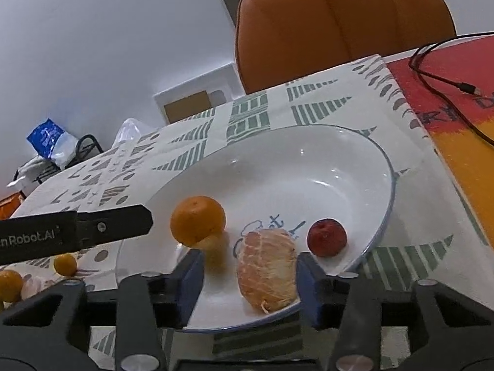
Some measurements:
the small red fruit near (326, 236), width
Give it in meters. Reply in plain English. The small red fruit near (326, 236) is approximately 0.025 m in width.
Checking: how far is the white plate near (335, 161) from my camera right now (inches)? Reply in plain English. The white plate near (335, 161) has a depth from the camera of 10.8 in.
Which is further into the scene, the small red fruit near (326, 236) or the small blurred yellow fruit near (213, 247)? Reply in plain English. Between the small blurred yellow fruit near (213, 247) and the small red fruit near (326, 236), the one that lies farther from the camera is the small blurred yellow fruit.
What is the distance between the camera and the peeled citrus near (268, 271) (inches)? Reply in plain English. The distance between the lens and the peeled citrus near (268, 271) is 8.1 in.
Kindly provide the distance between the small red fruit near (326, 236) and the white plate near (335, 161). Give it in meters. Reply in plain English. From the small red fruit near (326, 236) to the white plate near (335, 161) it is 0.080 m.
